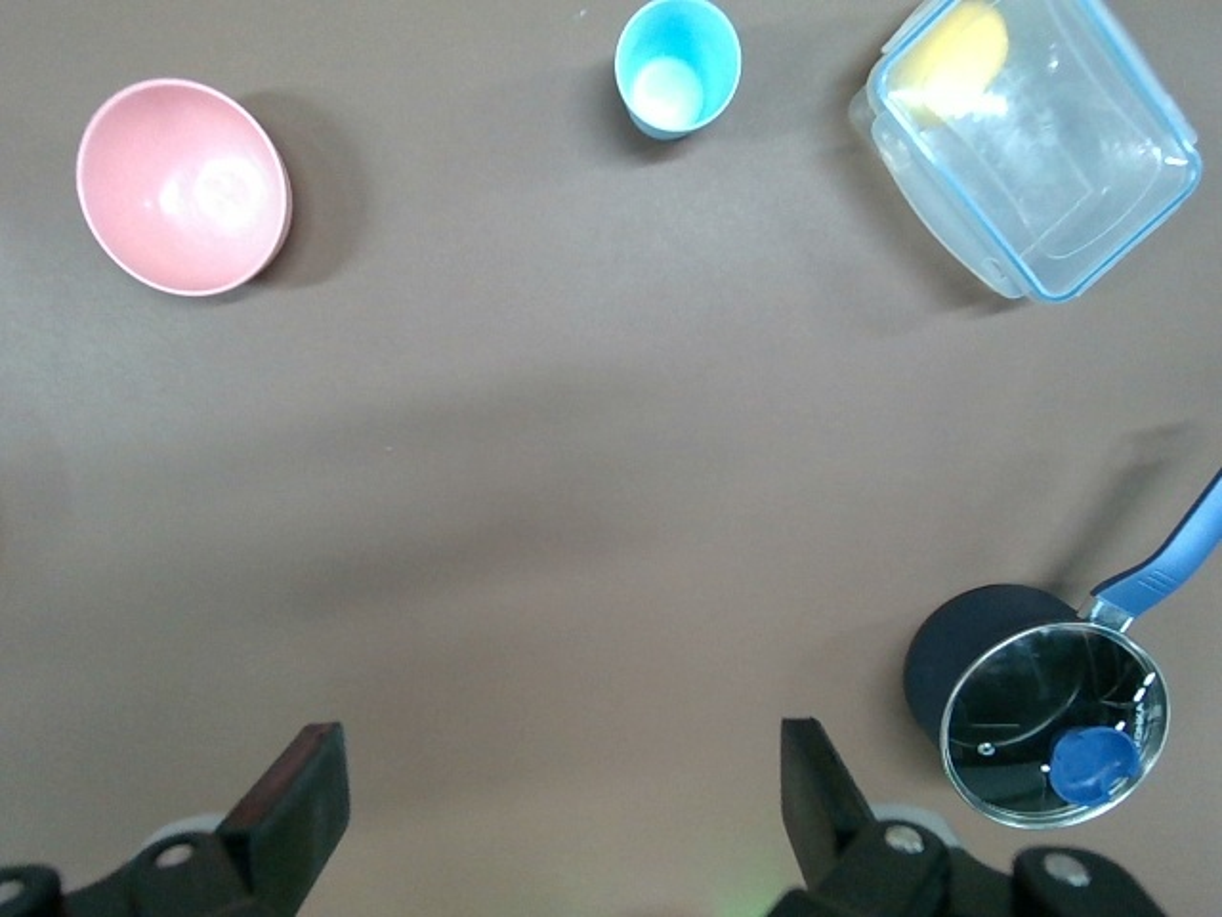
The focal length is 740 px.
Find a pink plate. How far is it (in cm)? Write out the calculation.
Position in the image: (184, 191)
Endpoints: (112, 257), (251, 118)
Apparent size = √((251 - 112)² + (257 - 118)²) = 197 px
Physical size ≈ 13.4 cm
Distance from the camera = focal length × physical size / apparent size = 740 × 13.4 / 197 = 50.3 cm
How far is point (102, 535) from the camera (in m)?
0.588
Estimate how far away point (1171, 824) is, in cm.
65.6
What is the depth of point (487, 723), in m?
0.628
